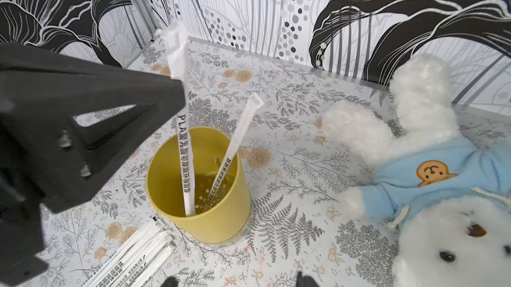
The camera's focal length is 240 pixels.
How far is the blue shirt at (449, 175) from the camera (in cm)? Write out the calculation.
Physical size ≈ 6.5 cm
Edges: (441, 144), (455, 197)
Size in the image = √((455 - 441)² + (197 - 144)²) = 55 px
Depth = focal length × physical size / size in the image = 240 × 6.5 / 55 = 28.4 cm
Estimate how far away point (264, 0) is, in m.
0.52
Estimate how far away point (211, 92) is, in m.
0.57
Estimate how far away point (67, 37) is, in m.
0.60
